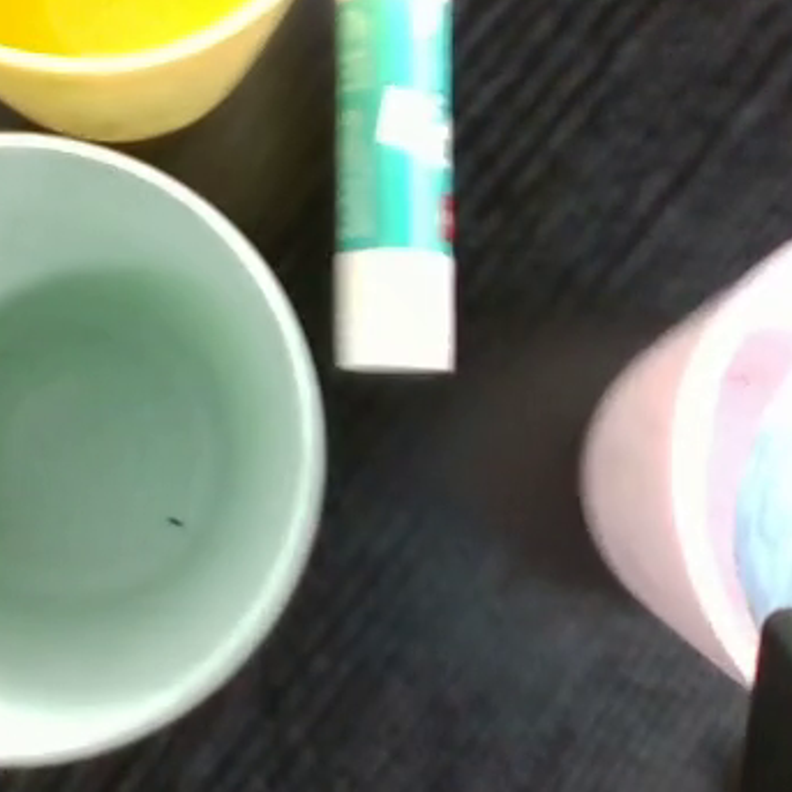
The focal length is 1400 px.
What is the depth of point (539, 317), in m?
0.280
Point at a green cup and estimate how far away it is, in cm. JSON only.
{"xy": [12, 416], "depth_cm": 24.5}
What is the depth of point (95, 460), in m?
0.246
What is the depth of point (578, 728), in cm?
27.2
